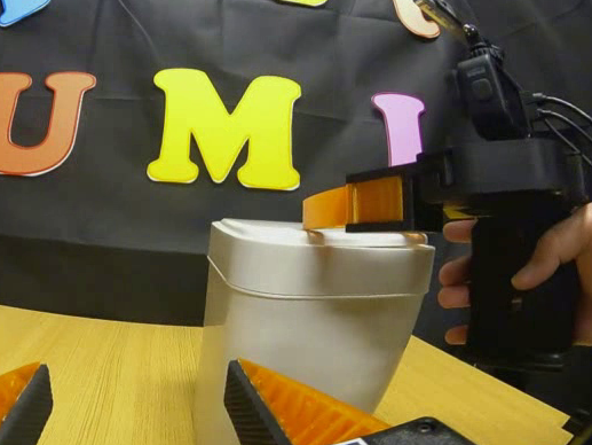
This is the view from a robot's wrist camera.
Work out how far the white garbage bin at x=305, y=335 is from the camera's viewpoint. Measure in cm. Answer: 26.7 cm
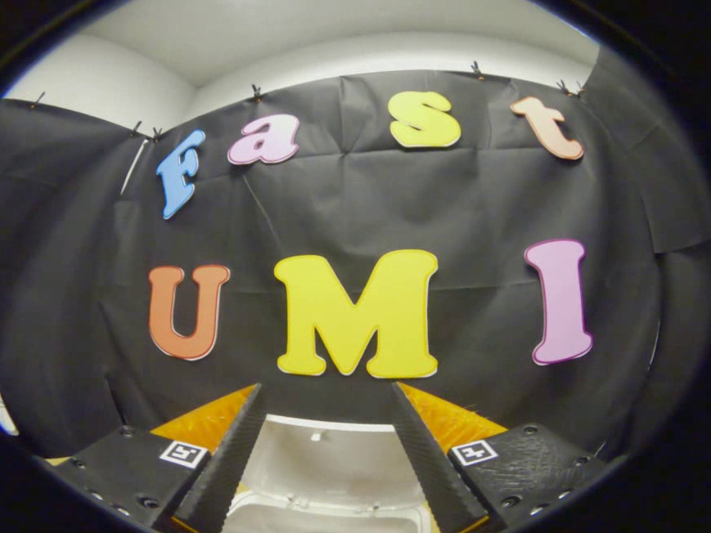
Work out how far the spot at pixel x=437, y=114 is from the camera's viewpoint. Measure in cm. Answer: 58.8 cm
